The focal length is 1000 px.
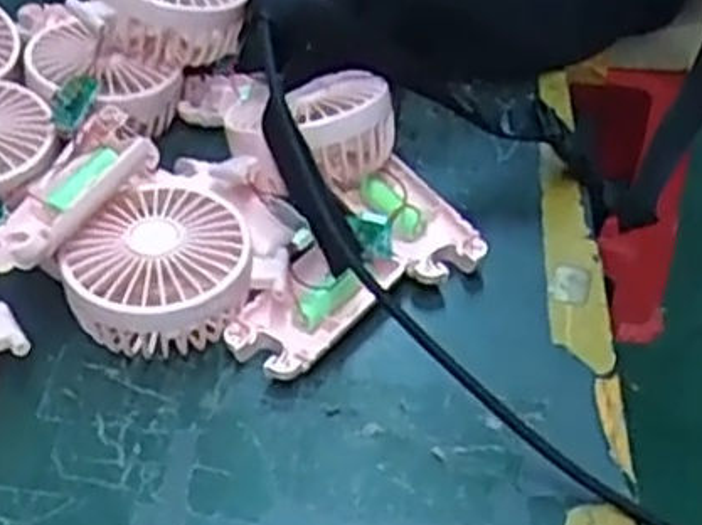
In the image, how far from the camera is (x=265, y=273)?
0.470 m

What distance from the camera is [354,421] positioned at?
1.449 feet

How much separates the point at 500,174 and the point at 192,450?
0.843 feet

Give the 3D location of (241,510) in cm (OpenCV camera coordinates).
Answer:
(-4.5, 10.2, 40.3)

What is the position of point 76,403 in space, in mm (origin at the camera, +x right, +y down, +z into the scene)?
(-123, 63, 440)

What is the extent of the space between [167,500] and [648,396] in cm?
136.2

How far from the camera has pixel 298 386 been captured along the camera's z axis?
0.451 meters

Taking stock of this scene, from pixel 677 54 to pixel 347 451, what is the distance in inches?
35.07

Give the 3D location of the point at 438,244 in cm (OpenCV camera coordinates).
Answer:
(4.5, -0.9, 52.4)

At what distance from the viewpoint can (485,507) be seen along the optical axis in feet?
1.347

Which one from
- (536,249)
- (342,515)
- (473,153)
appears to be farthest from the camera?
(473,153)

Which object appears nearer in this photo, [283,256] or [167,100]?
[283,256]

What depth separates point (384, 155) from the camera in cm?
53.2

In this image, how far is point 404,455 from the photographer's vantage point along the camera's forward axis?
42.8 centimetres

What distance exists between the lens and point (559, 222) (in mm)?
538

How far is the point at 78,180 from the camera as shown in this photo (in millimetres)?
482

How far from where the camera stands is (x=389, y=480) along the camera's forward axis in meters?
0.418

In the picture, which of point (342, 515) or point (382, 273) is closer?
point (342, 515)

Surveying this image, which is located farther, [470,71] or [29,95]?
[470,71]

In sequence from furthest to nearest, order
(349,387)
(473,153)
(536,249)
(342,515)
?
(473,153) > (536,249) > (349,387) > (342,515)

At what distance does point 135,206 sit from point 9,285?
0.071 meters

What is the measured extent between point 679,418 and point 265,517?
1.407 meters

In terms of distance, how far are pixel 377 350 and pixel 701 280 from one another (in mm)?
1314
